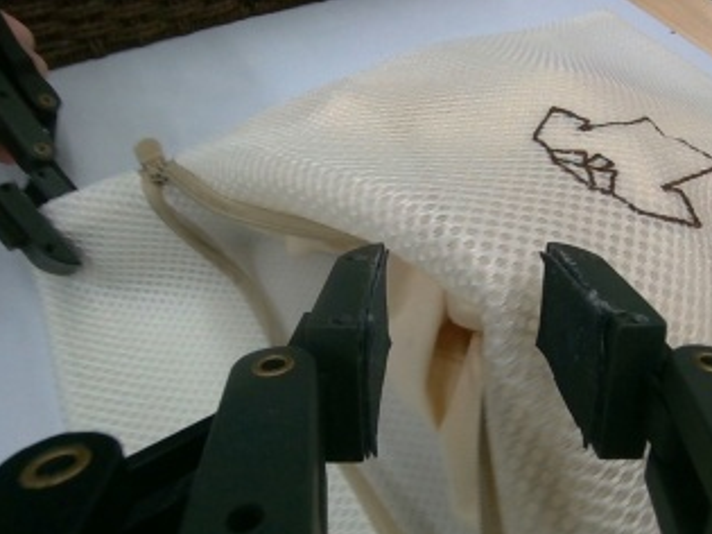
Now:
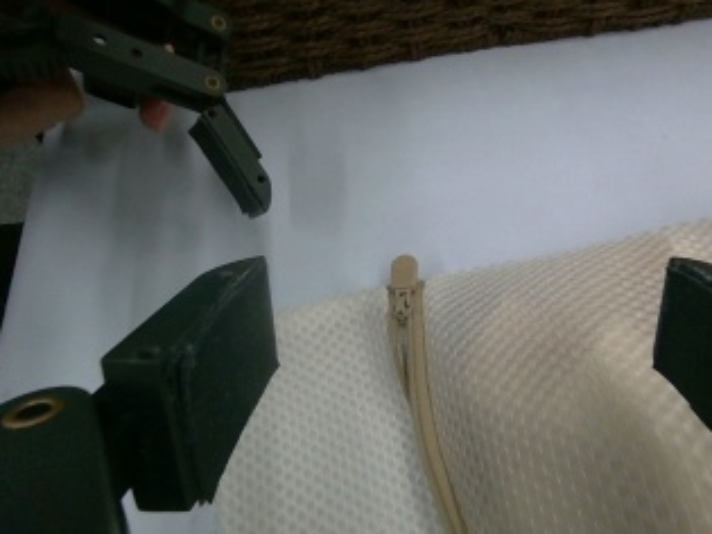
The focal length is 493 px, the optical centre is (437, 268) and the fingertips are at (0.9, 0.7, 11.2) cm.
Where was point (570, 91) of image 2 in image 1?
[310, 37]
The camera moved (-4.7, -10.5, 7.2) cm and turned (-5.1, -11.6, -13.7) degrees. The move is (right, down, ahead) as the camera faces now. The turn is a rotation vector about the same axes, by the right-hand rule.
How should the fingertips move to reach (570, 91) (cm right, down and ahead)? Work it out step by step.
Same point in image 1: (310, 37)
Lens distortion: small
With the camera's turn undone = (310, 37) rotated by (5.1, 11.6, 13.7) degrees = (473, -26)
Parallax in y = -26 - 91 = -117 px
Pixels from centre = -26 - 268 = -294 px
Depth = (focal length · move down - pixels from centre · move ahead) / parallax = (493 · (-10.5) - (-294) · 7.2) / (-117) = (-5176.5 - (-2116.8)) / (-117) = -3059.7 / (-117) = 26.2 cm
Right of the camera = (x - centre x) · depth / focal length = (570 - 437) · 26.2 / 493 = 7.1 cm
Down from the camera = (y - centre y) · depth / focal length = (91 - 268) · 26.2 / 493 = -9.4 cm
Offset = (right, down, depth) - fingertips = (7.1, -9.4, 26.2) - (0.9, 0.7, 11.2) = (6.2, -10.1, 15.0) cm
Between the fingers? no
